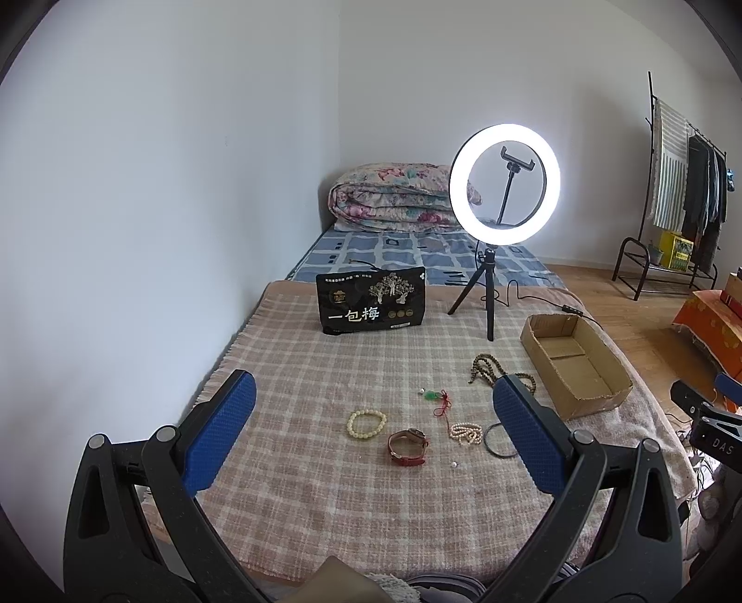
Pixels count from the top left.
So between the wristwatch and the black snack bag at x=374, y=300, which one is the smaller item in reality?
wristwatch
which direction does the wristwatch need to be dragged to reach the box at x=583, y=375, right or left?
right
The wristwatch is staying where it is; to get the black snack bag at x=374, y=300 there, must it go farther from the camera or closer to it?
closer
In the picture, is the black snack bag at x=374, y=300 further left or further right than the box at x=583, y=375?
left
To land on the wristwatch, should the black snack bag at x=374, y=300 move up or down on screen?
down
